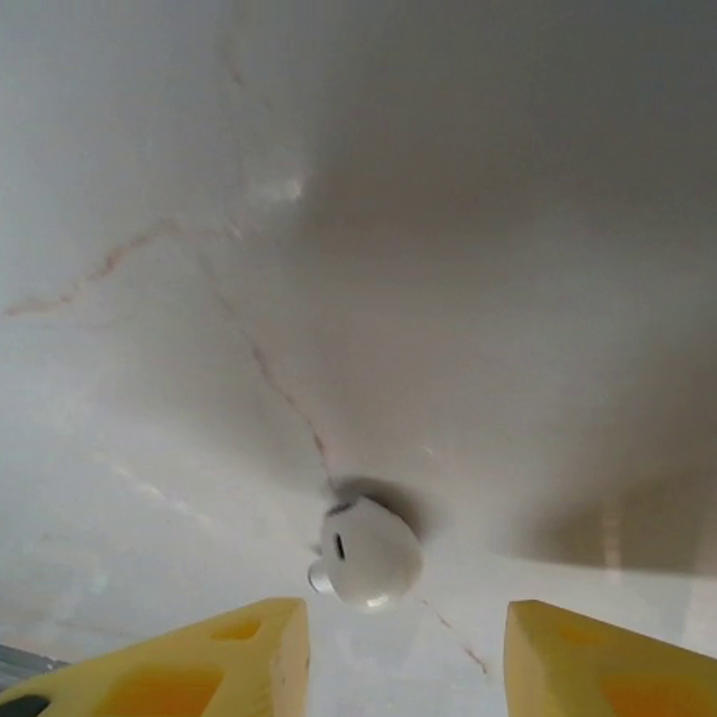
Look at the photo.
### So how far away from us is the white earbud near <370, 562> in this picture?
It's roughly 9.1 centimetres from the lens.

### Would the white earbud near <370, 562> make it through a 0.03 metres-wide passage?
yes

